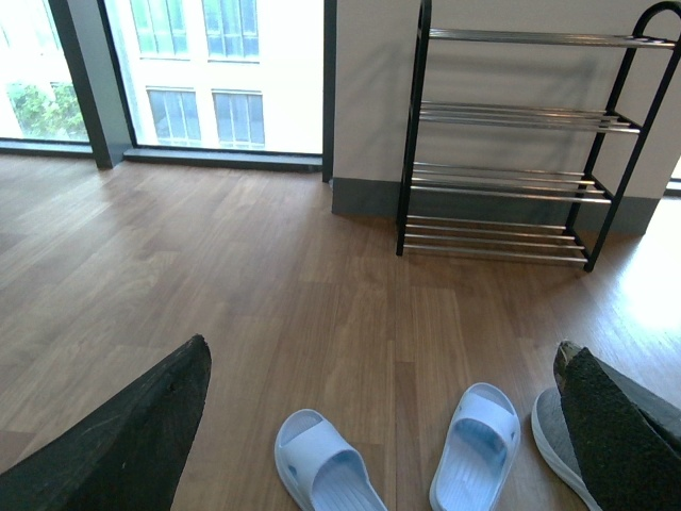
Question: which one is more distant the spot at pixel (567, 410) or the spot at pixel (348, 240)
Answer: The spot at pixel (348, 240).

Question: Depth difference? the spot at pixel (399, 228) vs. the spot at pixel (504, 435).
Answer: About 19.6 inches.

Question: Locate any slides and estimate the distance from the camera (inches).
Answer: (320, 468), 22.3 inches

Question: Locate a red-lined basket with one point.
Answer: I can't find the red-lined basket in this picture.

